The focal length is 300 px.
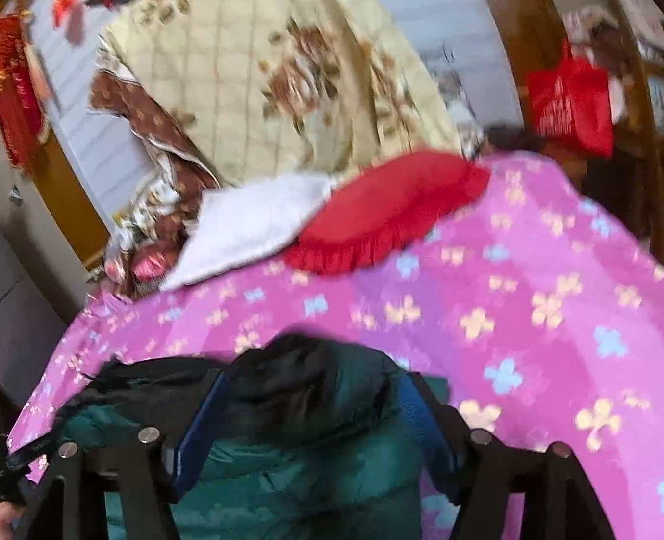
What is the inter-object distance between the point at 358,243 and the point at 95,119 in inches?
48.78

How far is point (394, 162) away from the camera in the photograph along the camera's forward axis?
0.55 metres

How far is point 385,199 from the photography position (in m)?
0.49

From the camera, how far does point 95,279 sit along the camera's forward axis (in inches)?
35.73

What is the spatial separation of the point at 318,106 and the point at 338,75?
0.393 feet

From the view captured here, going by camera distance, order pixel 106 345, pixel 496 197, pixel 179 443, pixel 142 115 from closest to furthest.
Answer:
1. pixel 179 443
2. pixel 496 197
3. pixel 106 345
4. pixel 142 115

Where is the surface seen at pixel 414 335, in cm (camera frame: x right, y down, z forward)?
(9.0, 7.0, 31.2)

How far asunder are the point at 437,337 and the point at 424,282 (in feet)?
0.31

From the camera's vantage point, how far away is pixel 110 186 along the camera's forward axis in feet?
3.30

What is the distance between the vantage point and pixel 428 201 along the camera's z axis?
493 millimetres

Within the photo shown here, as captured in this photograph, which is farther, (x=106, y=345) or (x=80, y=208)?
(x=80, y=208)

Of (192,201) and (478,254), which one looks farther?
(192,201)

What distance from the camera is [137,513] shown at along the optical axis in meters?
0.04

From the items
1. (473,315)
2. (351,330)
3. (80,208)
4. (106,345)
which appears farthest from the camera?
(80,208)

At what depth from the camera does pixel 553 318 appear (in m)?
0.25

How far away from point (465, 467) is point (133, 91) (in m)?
1.08

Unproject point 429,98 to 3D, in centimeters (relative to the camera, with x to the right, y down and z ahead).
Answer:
(24.6, -42.8, 63.0)

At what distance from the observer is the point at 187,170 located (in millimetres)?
837

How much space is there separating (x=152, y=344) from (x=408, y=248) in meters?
0.50

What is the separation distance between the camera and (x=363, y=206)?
49.1cm

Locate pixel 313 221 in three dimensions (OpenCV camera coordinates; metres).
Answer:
(-0.032, -0.084, 0.520)

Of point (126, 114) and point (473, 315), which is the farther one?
point (126, 114)

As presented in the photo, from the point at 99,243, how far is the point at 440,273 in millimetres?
1459
